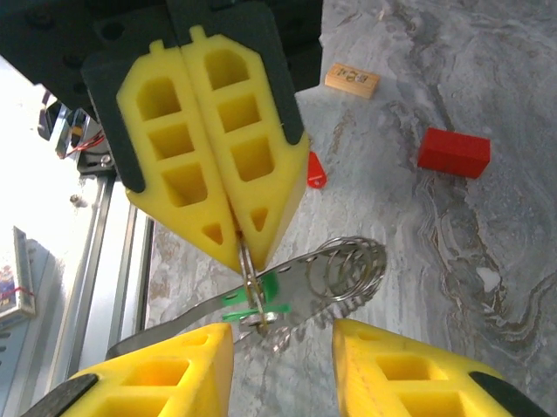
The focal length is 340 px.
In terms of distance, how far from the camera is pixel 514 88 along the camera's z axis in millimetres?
410

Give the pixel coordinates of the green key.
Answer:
[271, 283]

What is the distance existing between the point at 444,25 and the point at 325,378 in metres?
0.50

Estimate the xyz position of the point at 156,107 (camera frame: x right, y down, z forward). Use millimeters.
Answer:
(-34, -28, 94)

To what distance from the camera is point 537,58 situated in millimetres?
437

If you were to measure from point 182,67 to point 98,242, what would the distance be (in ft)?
0.93

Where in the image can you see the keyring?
[321, 274]

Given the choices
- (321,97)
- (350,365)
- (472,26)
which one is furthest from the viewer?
(472,26)

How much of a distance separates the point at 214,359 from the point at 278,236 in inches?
1.45

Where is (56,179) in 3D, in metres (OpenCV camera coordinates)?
(-0.239, -0.031, 0.364)

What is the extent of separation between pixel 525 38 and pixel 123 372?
60.1 cm

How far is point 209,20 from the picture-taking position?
0.292ft

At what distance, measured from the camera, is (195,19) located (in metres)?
0.09

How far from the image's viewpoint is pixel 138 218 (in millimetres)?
335

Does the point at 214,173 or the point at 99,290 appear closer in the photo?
the point at 214,173

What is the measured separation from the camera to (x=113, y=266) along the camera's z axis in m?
0.31

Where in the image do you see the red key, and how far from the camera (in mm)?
(314, 172), 344 mm

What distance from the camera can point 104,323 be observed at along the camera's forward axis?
28.1 cm

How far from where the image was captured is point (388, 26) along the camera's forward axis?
0.49m

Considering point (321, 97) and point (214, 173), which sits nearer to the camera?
point (214, 173)
